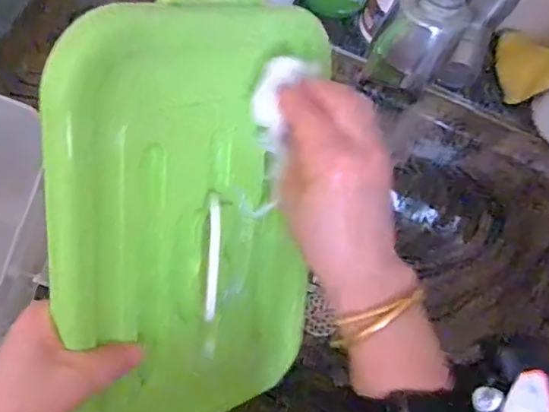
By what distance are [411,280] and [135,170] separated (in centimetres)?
17.6

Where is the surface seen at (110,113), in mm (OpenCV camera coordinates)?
(-87, -49, 266)

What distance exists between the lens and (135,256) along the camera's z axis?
0.31 meters

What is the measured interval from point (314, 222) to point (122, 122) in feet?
0.41

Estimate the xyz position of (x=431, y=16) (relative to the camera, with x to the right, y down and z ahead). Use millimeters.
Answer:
(90, -114, 341)

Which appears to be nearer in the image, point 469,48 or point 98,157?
point 98,157

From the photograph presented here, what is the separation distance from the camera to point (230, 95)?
32.8cm

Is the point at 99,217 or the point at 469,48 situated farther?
the point at 469,48

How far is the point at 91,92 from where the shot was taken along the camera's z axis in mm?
252

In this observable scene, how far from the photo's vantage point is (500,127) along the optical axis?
687mm

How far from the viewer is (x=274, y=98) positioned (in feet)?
1.10

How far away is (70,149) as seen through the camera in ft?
0.83

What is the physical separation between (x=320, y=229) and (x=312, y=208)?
0.01 metres

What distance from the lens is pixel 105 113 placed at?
26.4cm

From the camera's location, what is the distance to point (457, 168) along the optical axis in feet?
2.40

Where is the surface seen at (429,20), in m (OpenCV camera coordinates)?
(0.090, -0.112, 0.343)

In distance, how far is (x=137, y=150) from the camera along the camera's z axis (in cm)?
28.6

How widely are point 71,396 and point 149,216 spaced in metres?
0.12

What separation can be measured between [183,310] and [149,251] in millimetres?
66

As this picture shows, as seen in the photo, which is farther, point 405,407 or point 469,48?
point 469,48

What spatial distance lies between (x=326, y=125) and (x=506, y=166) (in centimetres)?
46.1

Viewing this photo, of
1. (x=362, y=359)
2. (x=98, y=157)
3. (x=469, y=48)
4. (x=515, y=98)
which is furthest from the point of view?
(x=515, y=98)

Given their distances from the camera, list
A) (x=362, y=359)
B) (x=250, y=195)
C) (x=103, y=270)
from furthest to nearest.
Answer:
1. (x=250, y=195)
2. (x=362, y=359)
3. (x=103, y=270)
